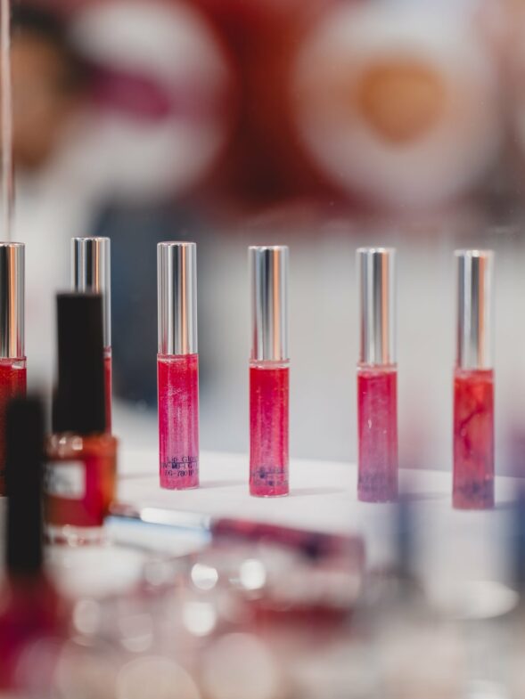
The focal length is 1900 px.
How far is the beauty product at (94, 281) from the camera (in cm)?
75.2
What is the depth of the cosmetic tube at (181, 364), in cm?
73.0
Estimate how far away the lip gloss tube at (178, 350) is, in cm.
73.0
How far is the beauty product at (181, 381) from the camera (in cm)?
73.0
